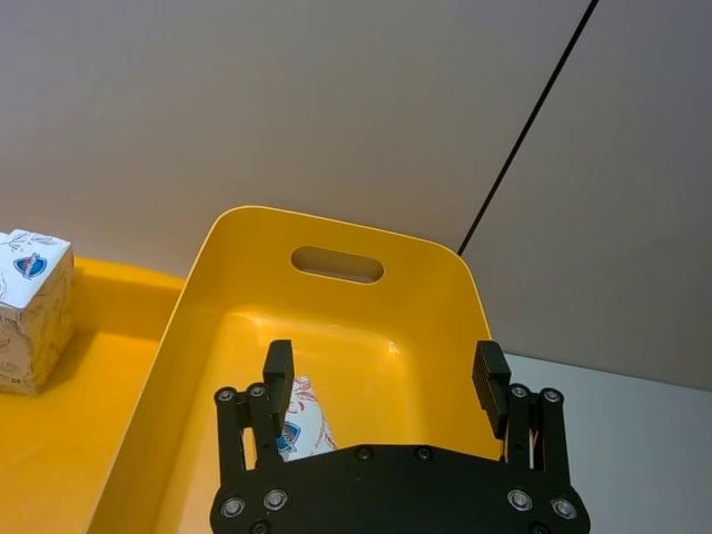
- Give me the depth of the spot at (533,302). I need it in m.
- 0.409 m, roughly.
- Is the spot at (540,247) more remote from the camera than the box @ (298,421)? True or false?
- True.
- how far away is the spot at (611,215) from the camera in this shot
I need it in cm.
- Roughly 33.8 cm.
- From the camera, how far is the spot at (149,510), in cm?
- 25.0 cm or so.
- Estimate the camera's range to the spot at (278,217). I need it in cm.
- 34.4 cm, roughly.
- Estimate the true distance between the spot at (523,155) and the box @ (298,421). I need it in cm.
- I get 23.1 cm.
